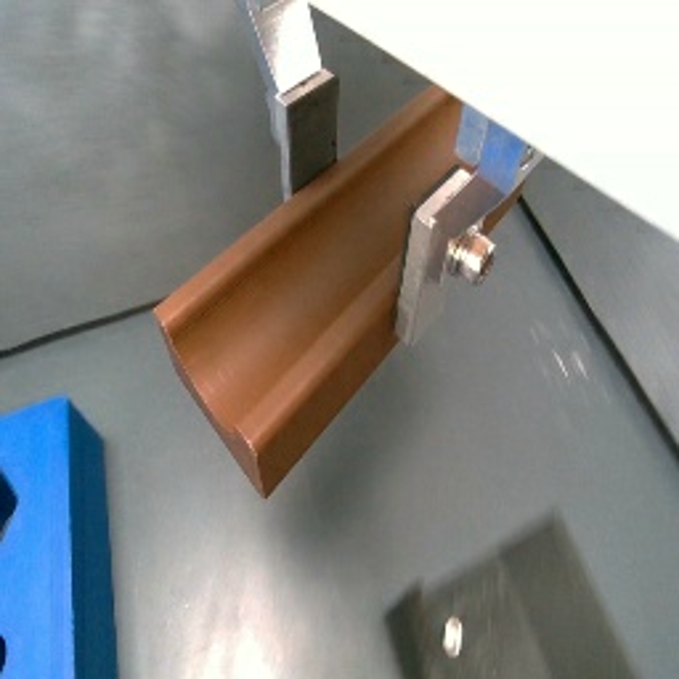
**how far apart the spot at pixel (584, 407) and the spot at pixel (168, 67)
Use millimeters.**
354 mm

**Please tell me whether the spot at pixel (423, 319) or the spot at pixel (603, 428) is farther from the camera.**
The spot at pixel (603, 428)

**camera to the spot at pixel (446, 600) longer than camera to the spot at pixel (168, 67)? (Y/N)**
N

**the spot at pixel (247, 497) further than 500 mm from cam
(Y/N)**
N

